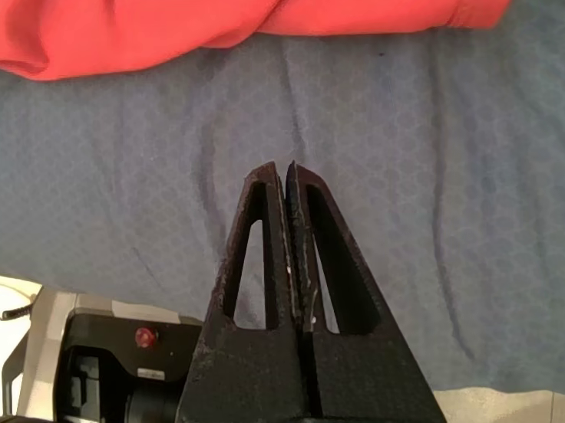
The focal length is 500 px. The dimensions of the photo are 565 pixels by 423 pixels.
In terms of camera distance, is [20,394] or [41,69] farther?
[20,394]

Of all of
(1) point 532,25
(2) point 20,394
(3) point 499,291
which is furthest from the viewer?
(2) point 20,394

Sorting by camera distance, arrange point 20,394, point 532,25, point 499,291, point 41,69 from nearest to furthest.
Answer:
point 532,25
point 499,291
point 41,69
point 20,394

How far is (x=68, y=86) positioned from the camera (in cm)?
24.6

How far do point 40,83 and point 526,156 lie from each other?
0.235m

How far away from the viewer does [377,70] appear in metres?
0.193

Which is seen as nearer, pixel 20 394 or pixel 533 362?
pixel 533 362

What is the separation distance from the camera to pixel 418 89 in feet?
0.621

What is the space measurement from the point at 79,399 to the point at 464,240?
0.675 m

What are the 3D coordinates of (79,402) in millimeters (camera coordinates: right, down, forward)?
(-298, 281, 700)

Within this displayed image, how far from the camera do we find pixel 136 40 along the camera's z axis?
22.3 centimetres

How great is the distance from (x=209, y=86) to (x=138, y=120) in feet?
0.139

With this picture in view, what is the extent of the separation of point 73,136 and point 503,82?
0.662ft

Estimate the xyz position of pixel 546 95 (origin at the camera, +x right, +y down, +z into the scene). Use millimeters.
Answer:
(95, -42, 183)

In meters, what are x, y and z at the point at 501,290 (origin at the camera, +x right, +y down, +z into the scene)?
(0.090, 0.032, 0.210)

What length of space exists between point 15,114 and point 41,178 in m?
0.039

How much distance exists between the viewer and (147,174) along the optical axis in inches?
9.32

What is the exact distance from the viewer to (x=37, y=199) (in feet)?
0.861

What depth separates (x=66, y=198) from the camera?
10.06 inches

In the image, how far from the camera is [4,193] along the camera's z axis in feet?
0.884

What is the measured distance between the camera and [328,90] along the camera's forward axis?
0.657ft

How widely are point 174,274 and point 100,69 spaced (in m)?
0.108
